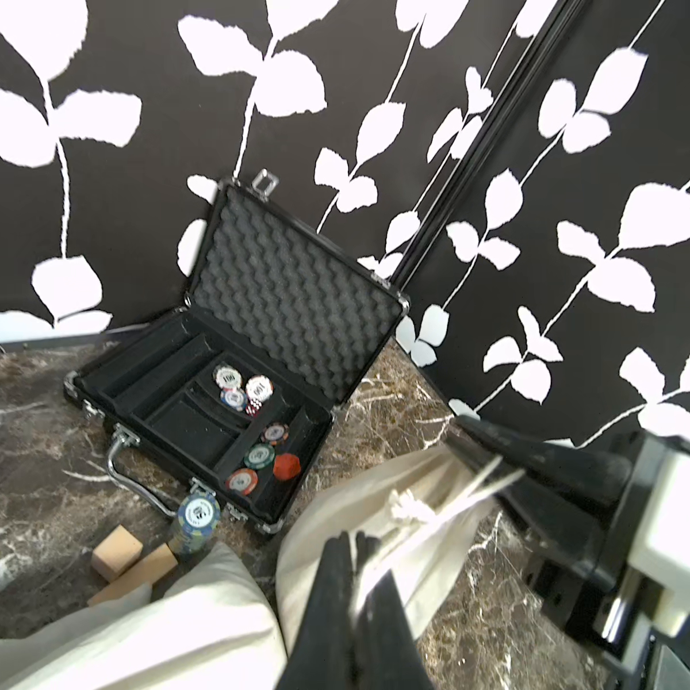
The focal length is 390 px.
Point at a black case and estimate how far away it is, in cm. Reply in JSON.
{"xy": [288, 312], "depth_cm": 57.8}
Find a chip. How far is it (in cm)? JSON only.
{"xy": [242, 480], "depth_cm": 47.5}
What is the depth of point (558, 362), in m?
0.740
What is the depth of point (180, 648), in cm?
27.4
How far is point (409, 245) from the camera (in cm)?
91.6
